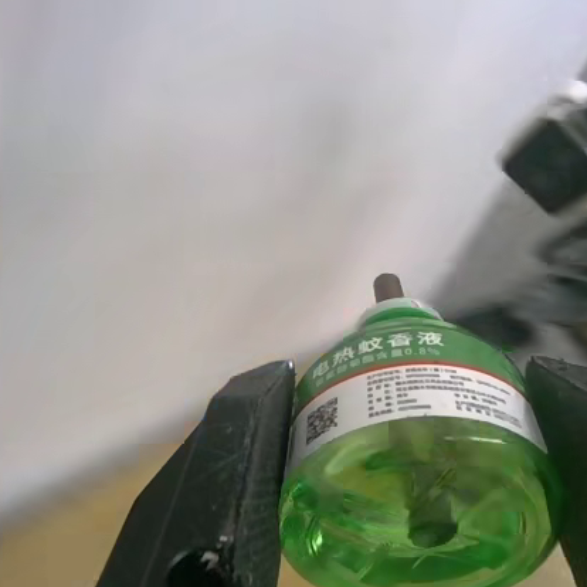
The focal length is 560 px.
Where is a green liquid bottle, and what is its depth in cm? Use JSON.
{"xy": [420, 496], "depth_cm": 7.6}
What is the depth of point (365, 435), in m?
0.07
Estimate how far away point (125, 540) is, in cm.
6.1
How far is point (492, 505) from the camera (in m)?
0.08
